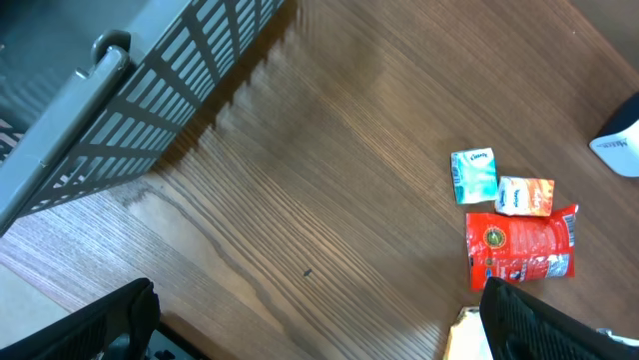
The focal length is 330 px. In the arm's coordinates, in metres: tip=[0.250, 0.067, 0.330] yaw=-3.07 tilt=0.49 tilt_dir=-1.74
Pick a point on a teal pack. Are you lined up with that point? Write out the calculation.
Teal pack: at (473, 168)
Spot straight below the gripper: (286, 209)
Gap right in the image ≈ 0.251 m
Gap up in the image ≈ 0.057 m
Image right, in the arm's axes = (cos(yaw), sin(yaw)) = (cos(-3.07), sin(-3.07)) = (-0.997, -0.072)
Image up, in the arm's axes = (-sin(yaw), cos(yaw)) = (0.072, -0.997)
Move = gap right × image right + gap up × image up = 0.251 × (-0.997, -0.072) + 0.057 × (0.072, -0.997) = (-0.246, -0.075) m
Goal = tip + move = (0.250, 0.067) + (-0.246, -0.075) = (0.004, -0.008) m
Distance to move = √((-0.246)² + (-0.075)²) = 0.257 m
Lined up (within 0.02 m)? 0.257 ≥ 0.02, so no
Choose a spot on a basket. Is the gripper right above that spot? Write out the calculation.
Basket: at (92, 124)
Spot straight below the gripper: (286, 209)
Gap right in the image ≈ -0.122 m
Gap up in the image ≈ 0.067 m
Image right, in the arm's axes = (cos(yaw), sin(yaw)) = (cos(-3.07), sin(-3.07)) = (-0.997, -0.072)
Image up, in the arm's axes = (-sin(yaw), cos(yaw)) = (0.072, -0.997)
Move = gap right × image right + gap up × image up = -0.122 × (-0.997, -0.072) + 0.067 × (0.072, -0.997) = (0.126, -0.058) m
Goal = tip + move = (0.250, 0.067) + (0.126, -0.058) = (0.376, 0.009) m
Distance to move = √(0.126² + (-0.058)²) = 0.139 m
Lined up (within 0.02 m)? 0.139 ≥ 0.02, so no
